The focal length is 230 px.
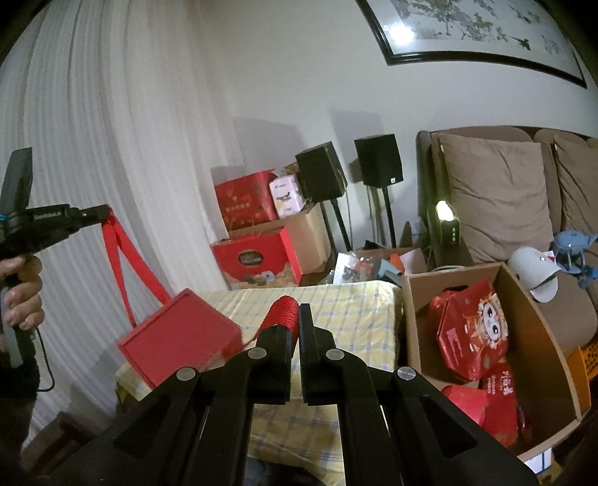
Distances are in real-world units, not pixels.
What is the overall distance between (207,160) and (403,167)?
0.95 metres

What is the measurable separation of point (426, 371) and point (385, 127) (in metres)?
1.08

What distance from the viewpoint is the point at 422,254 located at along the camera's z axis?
780 millimetres

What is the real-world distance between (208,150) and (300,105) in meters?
0.55

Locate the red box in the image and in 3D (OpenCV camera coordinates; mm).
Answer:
[176,337], at (-138, 106, 233)

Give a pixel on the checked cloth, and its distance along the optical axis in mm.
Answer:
(351, 310), 433 mm

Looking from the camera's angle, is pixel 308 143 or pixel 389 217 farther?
pixel 308 143

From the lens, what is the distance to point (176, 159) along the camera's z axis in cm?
73.7

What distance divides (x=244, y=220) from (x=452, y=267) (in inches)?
30.91

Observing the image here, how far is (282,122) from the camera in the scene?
1.14m

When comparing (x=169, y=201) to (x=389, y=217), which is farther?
(x=389, y=217)

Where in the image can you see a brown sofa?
[501, 194]

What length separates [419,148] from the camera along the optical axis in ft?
3.06

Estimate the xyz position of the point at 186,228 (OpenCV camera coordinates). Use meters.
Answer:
(-0.383, -0.068, 0.766)

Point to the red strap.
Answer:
(140, 262)

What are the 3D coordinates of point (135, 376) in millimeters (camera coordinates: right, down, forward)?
(-363, 297, 376)

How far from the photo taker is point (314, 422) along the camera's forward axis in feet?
0.78

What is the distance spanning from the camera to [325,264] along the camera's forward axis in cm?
102.1

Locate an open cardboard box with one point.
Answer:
(523, 299)

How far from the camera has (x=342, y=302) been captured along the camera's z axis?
469 millimetres

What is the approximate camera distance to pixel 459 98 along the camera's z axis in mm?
736

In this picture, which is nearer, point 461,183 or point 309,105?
point 461,183
